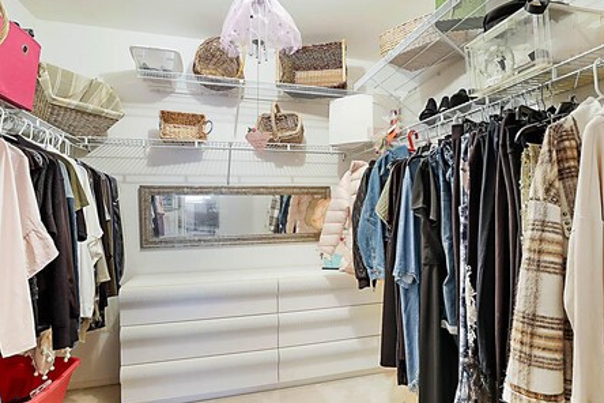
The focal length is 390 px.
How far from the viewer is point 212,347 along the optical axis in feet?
8.27

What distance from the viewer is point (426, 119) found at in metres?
2.02

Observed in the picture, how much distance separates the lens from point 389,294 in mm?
1686

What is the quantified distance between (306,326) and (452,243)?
5.07 feet

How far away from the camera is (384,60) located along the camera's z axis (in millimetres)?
2374

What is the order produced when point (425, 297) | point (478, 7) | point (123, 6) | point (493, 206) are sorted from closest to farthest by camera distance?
point (493, 206)
point (425, 297)
point (478, 7)
point (123, 6)

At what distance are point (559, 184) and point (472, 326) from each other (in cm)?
54

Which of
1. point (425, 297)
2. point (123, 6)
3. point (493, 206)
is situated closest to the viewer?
point (493, 206)

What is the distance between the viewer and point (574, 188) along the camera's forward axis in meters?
0.94

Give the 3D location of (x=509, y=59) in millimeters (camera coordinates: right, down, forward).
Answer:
(791, -540, 1389)

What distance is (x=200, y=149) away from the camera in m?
3.03

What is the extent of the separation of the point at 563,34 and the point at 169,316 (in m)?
2.45

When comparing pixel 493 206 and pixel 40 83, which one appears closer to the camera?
pixel 493 206

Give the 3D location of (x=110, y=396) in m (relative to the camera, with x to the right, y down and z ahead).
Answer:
(-1.22, 1.27, 2.68)

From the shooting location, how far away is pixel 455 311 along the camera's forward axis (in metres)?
1.32

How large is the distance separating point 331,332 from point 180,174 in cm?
160

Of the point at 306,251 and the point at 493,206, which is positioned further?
the point at 306,251

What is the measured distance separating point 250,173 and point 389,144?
1250 mm

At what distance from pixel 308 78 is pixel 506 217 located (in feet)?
7.04

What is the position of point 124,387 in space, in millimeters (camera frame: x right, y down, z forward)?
(-1022, 1092, 2409)

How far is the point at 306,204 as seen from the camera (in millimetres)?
3207

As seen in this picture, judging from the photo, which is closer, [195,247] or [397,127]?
[397,127]

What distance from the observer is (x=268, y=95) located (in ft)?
10.3
